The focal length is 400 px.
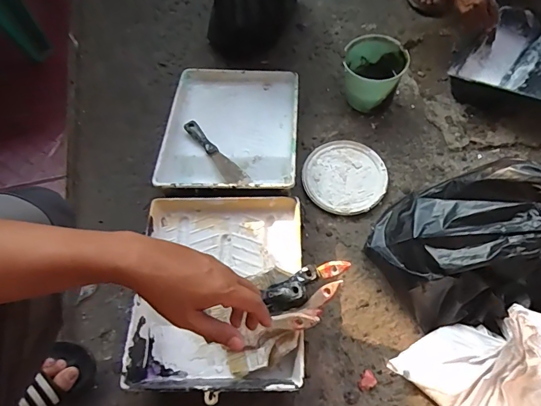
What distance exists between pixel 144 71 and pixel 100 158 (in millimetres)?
305

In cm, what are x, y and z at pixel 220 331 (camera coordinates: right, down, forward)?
(-5.0, 12.8, 40.7)

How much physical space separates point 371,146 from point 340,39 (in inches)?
14.21

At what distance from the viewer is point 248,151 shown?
91.7 centimetres

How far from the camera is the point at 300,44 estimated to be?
106.0 cm

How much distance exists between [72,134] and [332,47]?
71.0cm

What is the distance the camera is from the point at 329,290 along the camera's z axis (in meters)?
0.65

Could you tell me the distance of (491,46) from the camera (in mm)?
961

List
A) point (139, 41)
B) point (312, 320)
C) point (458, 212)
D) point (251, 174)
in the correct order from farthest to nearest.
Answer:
point (139, 41) → point (251, 174) → point (458, 212) → point (312, 320)

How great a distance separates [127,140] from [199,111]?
199mm

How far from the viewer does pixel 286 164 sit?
88.9 centimetres

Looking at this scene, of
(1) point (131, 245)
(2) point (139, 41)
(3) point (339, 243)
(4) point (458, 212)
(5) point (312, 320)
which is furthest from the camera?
(2) point (139, 41)

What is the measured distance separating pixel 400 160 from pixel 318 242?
0.27 m

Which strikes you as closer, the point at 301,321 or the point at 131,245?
the point at 131,245

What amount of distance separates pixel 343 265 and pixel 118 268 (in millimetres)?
391

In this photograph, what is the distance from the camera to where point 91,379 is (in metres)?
0.71

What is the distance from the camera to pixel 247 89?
3.336 feet

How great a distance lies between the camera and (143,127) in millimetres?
1026

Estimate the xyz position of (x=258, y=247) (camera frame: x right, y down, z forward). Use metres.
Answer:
(-0.023, 0.088, 0.793)

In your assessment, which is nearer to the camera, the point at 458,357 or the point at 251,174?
the point at 458,357

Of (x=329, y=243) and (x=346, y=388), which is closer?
(x=346, y=388)

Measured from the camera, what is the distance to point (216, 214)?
826 mm

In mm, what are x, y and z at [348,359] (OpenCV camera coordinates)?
(140, 279, 717)
